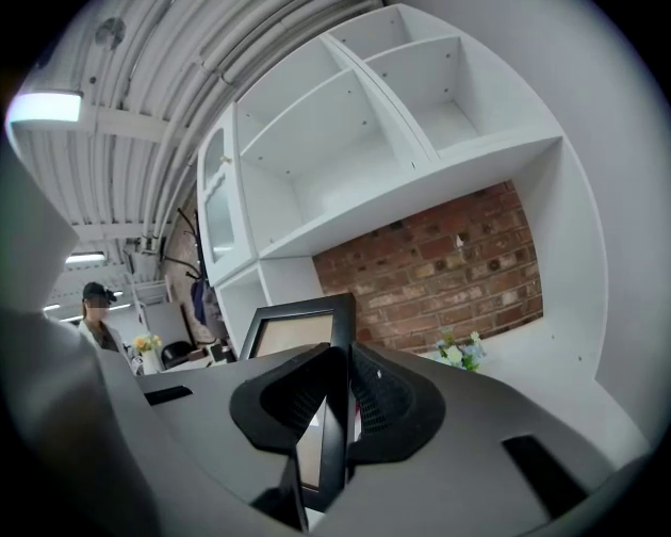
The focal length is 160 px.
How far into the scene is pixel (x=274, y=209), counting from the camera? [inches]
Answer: roughly 18.5 inches
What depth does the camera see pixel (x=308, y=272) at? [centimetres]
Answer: roughly 52.9 centimetres
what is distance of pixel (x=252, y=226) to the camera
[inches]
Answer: roughly 15.0 inches
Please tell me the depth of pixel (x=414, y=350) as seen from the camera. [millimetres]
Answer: roughly 511 millimetres
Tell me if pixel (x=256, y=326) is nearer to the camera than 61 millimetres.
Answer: no
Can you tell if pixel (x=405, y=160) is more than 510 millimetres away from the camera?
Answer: no
